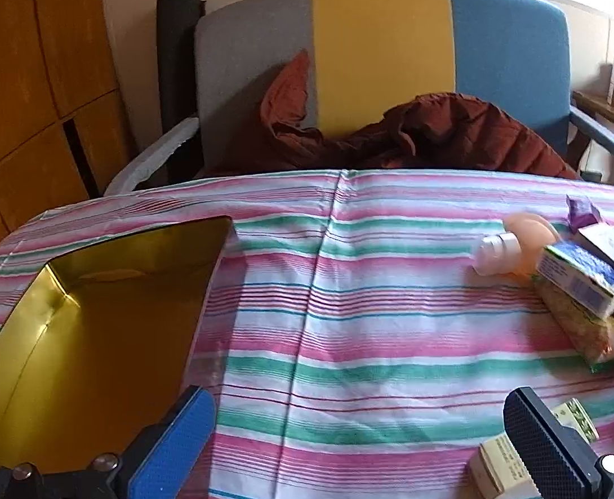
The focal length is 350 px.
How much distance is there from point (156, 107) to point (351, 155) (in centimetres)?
100.9

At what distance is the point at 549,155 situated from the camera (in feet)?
1.629

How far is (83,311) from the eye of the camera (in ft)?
1.072

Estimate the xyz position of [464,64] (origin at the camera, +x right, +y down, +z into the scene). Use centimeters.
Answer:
(40.1, -51.8, 77.5)

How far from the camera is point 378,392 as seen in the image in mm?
202

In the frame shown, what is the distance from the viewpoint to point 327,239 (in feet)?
1.120

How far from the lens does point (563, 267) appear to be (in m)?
0.206

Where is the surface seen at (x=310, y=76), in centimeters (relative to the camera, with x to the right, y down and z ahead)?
(-0.4, -47.9, 87.5)

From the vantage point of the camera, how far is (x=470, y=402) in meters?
0.184

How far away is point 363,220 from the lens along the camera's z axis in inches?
14.40

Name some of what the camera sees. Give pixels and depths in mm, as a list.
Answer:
- blue box (581, 282): 192 mm
- small yellow packet (497, 462): 124 mm
- peach bottle (514, 243): 255 mm
- rust-red jacket (418, 136): 589 mm

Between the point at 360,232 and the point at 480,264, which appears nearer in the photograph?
the point at 480,264

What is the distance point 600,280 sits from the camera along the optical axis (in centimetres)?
18.0

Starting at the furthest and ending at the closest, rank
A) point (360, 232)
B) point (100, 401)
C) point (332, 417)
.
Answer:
point (360, 232)
point (100, 401)
point (332, 417)

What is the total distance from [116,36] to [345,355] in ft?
5.067

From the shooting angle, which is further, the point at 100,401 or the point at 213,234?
the point at 213,234

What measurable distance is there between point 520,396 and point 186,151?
1.142m

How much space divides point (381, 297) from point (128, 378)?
0.727ft
